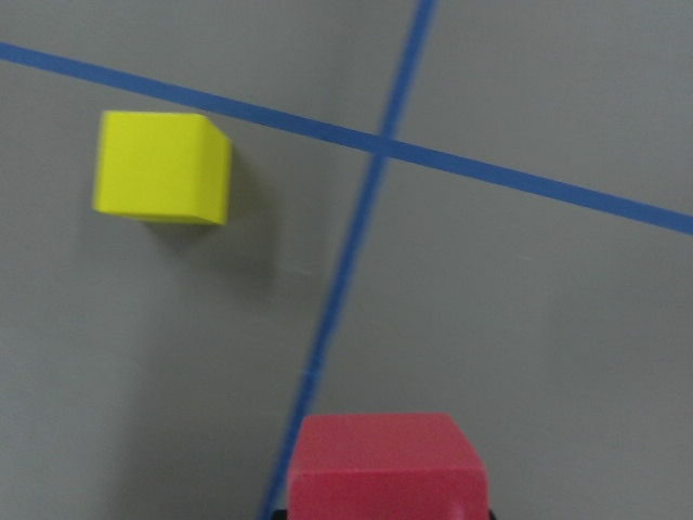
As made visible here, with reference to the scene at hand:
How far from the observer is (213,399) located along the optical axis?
297 mm

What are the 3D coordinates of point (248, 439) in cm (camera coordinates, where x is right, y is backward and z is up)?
(-5.8, -29.6, -10.4)

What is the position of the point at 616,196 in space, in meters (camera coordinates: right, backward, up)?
(0.152, -0.282, 0.037)

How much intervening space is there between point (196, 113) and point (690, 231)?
289 mm

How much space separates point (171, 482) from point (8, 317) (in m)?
0.141

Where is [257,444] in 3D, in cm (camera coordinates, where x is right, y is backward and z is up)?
(-5.3, -29.6, -10.7)

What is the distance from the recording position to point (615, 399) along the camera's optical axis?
0.931 feet

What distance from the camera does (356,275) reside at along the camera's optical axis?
290mm

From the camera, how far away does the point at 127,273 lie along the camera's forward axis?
0.298 m

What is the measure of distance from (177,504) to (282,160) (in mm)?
213

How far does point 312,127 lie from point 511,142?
0.373 feet

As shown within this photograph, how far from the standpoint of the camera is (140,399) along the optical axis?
0.982 feet

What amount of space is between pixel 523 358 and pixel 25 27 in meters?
0.353

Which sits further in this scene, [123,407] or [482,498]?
[123,407]

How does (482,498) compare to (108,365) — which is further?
(108,365)

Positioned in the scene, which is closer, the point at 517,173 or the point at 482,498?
the point at 482,498

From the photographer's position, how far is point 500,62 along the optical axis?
284 mm

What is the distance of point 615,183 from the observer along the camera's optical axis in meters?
0.282

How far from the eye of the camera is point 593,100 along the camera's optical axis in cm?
28.2

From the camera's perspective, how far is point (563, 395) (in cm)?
28.5

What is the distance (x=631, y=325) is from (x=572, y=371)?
4.2 cm
